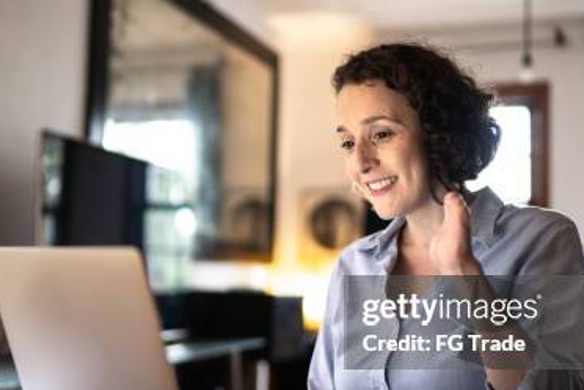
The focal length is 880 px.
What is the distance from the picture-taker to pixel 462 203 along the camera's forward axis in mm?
1189

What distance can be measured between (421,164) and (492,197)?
0.49 feet

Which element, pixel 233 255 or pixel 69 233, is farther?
pixel 233 255

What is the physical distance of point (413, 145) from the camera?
60.3 inches

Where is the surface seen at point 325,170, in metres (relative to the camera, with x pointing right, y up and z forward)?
(0.27, 0.20, 7.14)

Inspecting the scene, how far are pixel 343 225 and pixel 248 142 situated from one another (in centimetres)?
116

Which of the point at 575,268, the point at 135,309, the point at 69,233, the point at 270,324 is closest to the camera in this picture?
the point at 135,309

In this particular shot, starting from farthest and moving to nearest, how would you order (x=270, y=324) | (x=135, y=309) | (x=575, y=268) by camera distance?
(x=270, y=324) > (x=575, y=268) > (x=135, y=309)

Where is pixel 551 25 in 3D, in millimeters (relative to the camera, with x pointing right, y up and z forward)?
(1963, 1275, 6793)

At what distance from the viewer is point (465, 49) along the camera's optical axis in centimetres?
693

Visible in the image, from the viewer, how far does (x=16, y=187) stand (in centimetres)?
370

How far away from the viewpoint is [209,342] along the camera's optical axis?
4.79m

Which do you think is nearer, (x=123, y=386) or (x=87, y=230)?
(x=123, y=386)

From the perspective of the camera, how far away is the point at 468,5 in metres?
6.32

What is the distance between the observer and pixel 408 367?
1.46 metres

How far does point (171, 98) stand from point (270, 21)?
81.3 inches

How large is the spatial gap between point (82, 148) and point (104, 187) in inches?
9.1

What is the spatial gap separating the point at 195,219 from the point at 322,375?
3.78 m

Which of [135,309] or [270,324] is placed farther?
[270,324]

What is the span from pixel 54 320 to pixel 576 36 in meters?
6.34

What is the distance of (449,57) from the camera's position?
1.65 m

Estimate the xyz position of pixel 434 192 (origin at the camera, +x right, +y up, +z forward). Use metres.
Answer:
(0.25, 0.00, 1.59)

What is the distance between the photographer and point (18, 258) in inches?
41.3
